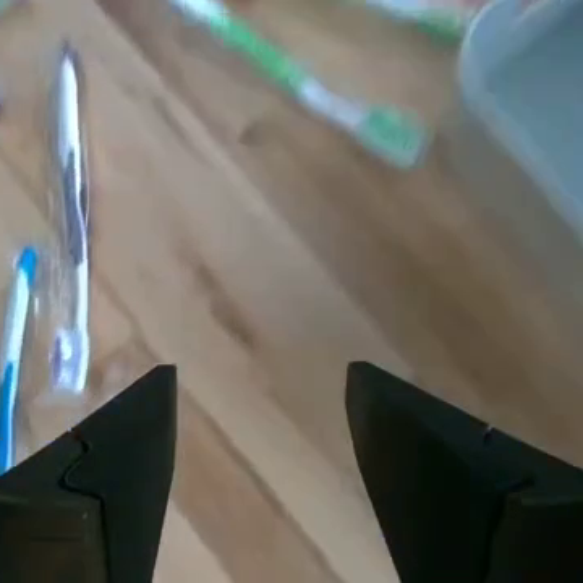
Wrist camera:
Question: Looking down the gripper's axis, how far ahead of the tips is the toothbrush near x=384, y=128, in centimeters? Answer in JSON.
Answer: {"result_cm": 16.1}

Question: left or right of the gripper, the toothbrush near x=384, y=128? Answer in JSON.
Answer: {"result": "right"}

